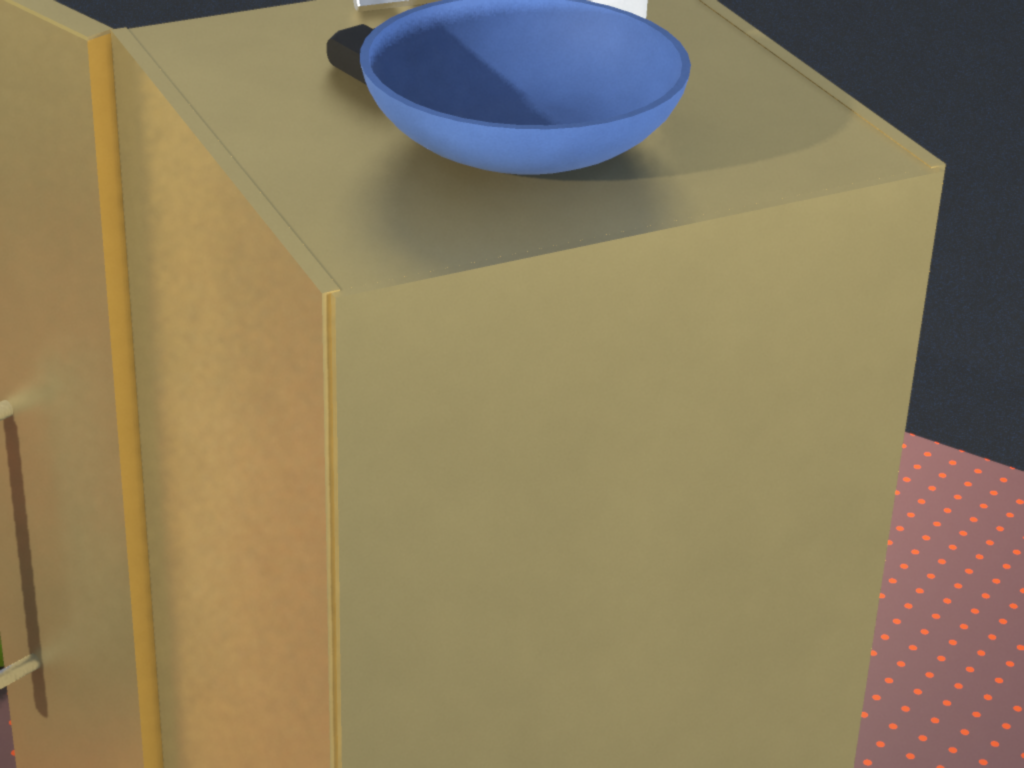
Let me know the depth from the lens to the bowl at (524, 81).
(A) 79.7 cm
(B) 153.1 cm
A
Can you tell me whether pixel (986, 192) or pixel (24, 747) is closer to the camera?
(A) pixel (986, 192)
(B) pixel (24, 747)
B
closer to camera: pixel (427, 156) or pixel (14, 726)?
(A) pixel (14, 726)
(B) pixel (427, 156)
B
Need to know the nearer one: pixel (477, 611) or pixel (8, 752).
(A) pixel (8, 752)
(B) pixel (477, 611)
B
